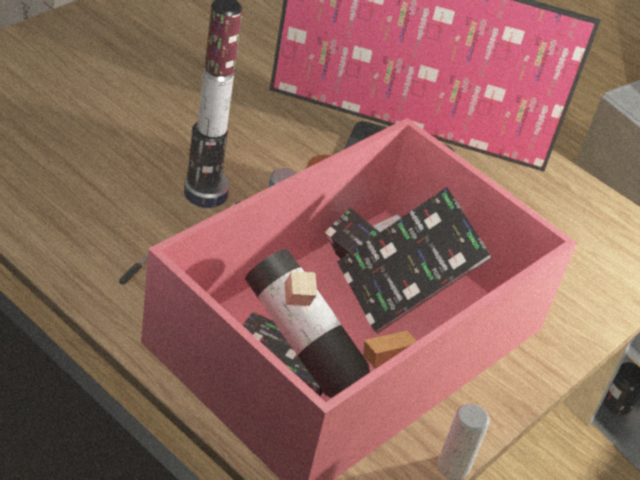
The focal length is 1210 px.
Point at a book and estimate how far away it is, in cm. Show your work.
Pixel: (413, 260)
Edges: (356, 297), (469, 222)
Size in the image = sqrt((469 - 356)**2 + (297 - 222)**2) = 136 px
True size ~ 23.5 cm
Depth = focal length * true size / size in the image = 1210 * 23.5 / 136 = 209.1 cm
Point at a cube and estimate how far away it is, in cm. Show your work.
Pixel: (300, 288)
Edges: (300, 272), (300, 305)
Size in the image = 305 - 272 = 33 px
True size ~ 5.3 cm
Depth = focal length * true size / size in the image = 1210 * 5.3 / 33 = 194.3 cm
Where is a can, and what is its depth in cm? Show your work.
Pixel: (214, 104)
Edges: (200, 101), (229, 105)
Size in the image = sqrt((229 - 200)**2 + (105 - 101)**2) = 29 px
True size ~ 5.1 cm
Depth = focal length * true size / size in the image = 1210 * 5.1 / 29 = 212.8 cm
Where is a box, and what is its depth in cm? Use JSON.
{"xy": [386, 347], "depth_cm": 193.6}
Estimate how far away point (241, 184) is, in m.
2.353
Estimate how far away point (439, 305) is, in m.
2.194
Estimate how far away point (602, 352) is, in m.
2.176
